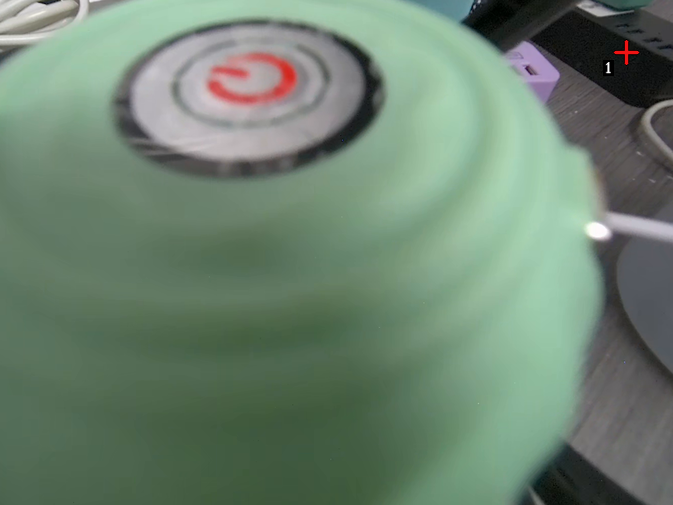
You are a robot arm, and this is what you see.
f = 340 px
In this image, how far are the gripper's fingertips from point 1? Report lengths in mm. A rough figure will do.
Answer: about 295 mm
